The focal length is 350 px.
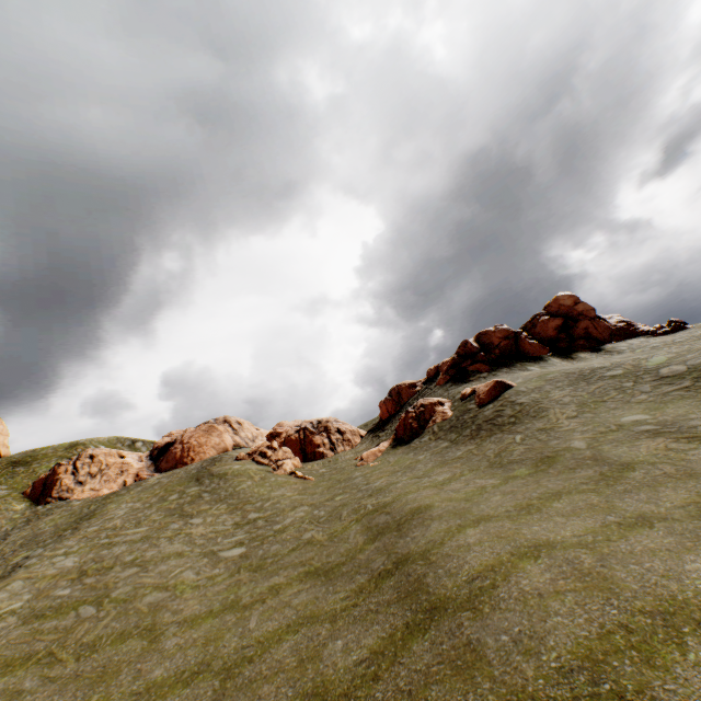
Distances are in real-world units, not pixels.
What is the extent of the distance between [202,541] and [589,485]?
64.0 ft

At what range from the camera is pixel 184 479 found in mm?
33219

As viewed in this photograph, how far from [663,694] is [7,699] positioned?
16.2 metres

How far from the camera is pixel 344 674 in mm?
7414

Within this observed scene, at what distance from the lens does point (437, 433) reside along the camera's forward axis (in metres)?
27.8

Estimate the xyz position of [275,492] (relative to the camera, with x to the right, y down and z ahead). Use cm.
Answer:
(-576, 1088, 2689)

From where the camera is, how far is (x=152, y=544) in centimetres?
2019

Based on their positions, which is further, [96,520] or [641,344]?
[641,344]

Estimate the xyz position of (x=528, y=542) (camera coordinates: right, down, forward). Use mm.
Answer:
(4562, 4927, 8984)

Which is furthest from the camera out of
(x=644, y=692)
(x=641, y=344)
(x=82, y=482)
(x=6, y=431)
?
(x=6, y=431)

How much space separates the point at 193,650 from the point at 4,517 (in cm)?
4133

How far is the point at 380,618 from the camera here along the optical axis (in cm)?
871

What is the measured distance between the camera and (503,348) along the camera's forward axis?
36.2 m

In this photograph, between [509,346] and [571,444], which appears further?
[509,346]

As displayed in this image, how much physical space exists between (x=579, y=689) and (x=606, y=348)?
38472 millimetres

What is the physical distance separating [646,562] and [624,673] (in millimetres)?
2905

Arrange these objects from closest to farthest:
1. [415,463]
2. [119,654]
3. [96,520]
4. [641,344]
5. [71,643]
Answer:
[119,654]
[71,643]
[415,463]
[96,520]
[641,344]

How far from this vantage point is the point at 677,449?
12625 mm

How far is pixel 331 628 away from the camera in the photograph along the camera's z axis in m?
9.30

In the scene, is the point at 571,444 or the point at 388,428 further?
the point at 388,428

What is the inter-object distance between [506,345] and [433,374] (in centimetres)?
993

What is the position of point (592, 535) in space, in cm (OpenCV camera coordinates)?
(596, 455, 865)

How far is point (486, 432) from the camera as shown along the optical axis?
897 inches
